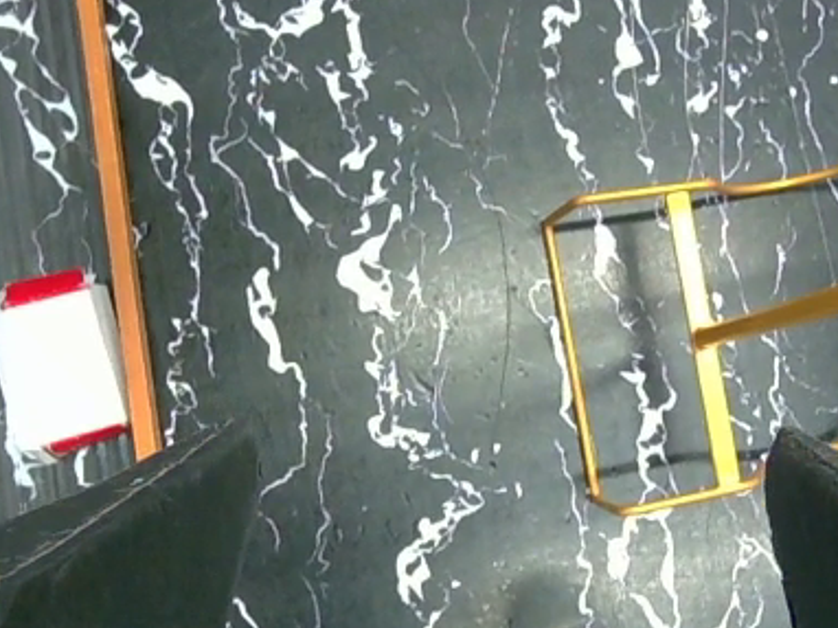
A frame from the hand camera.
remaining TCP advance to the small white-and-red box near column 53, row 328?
0.170 m

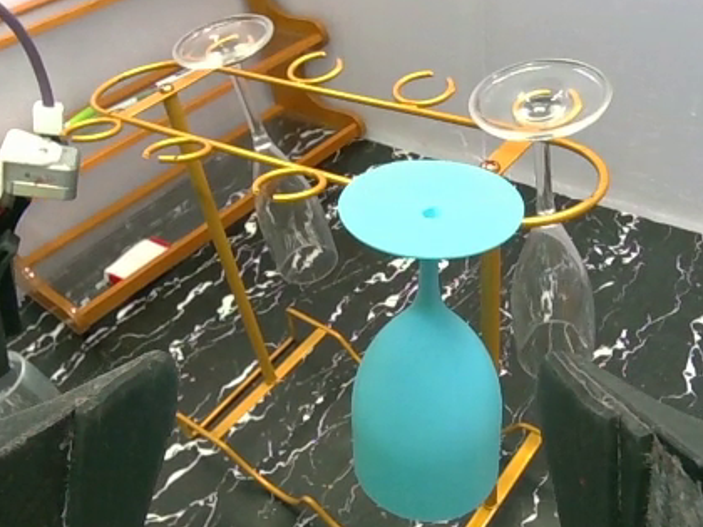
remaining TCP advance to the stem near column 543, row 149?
0.179 m

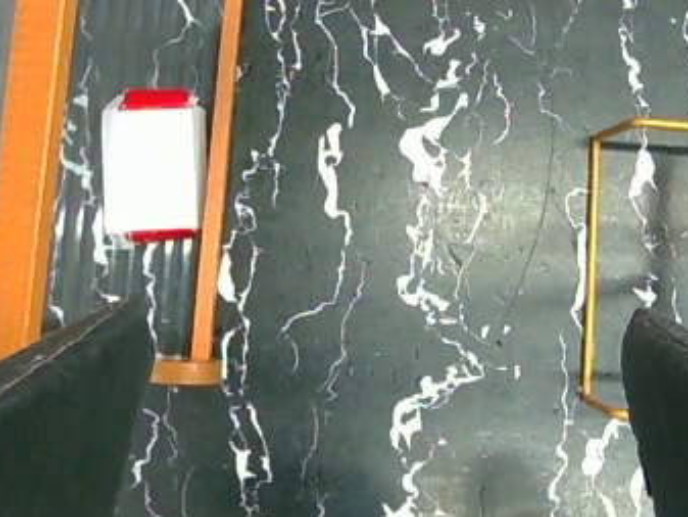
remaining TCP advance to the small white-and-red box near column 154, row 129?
0.225 m

